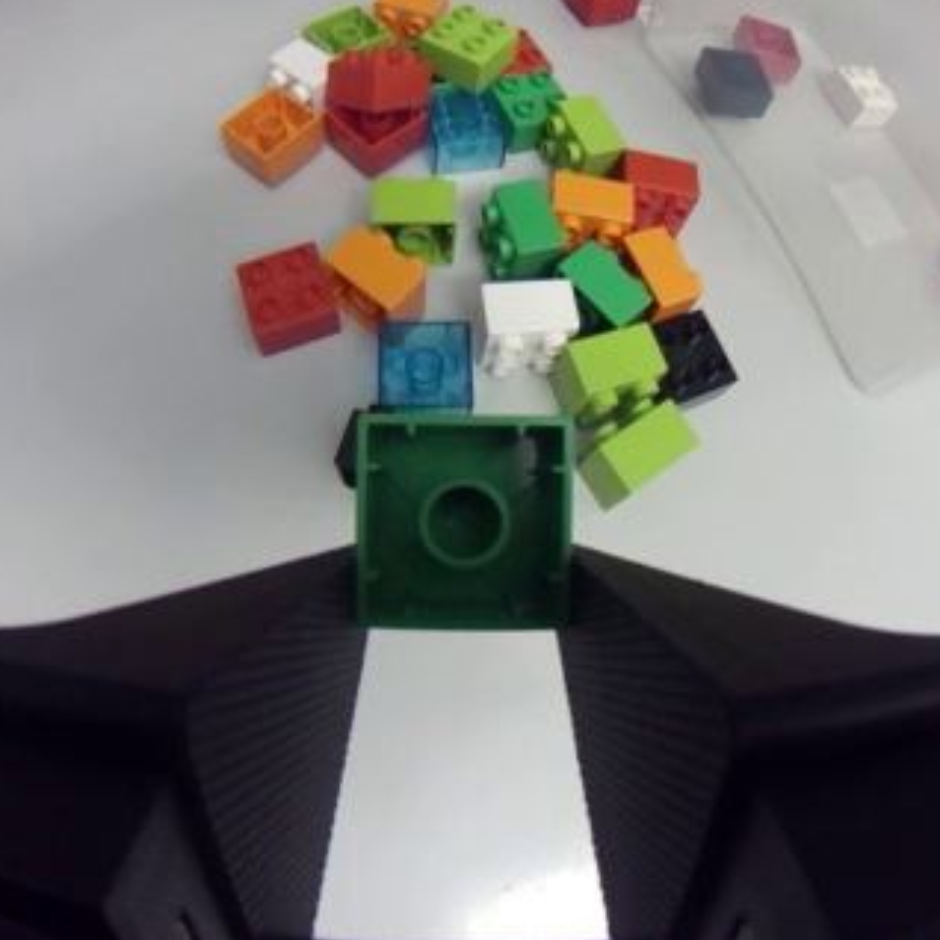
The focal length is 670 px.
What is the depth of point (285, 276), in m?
0.24
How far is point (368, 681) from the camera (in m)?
0.20
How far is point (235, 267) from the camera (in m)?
0.26
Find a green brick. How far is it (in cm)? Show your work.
Location: (462, 512)
Edge pixels: (462, 415), (462, 628)
Apparent size = 628 − 415 = 213 px
Physical size ≈ 3.3 cm
Distance from the camera = focal length × physical size ÷ apparent size = 670 × 3.3 ÷ 213 = 10.4 cm
